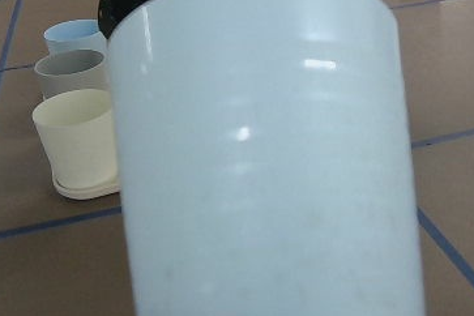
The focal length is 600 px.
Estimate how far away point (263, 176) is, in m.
0.138
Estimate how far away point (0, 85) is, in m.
0.837
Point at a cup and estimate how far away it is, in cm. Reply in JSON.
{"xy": [261, 119], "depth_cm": 14.1}
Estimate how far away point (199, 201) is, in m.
0.140
